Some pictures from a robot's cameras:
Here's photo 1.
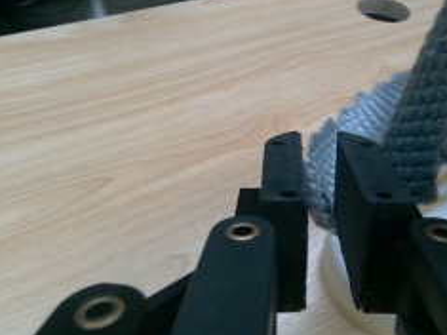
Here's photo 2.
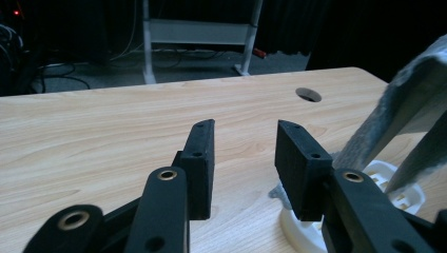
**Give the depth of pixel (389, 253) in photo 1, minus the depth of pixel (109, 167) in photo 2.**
-16.2 cm.

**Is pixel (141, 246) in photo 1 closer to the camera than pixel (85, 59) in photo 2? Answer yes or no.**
Yes.

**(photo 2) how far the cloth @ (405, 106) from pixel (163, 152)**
22.5 cm.

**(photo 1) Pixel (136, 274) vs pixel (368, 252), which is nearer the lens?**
Pixel (368, 252).

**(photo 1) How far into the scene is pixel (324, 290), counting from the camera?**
18.1 cm.

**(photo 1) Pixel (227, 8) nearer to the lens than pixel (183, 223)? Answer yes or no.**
No.

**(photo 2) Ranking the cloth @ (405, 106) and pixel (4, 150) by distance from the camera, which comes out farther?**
Pixel (4, 150).

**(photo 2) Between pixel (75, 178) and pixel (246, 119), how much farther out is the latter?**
11.6 cm.

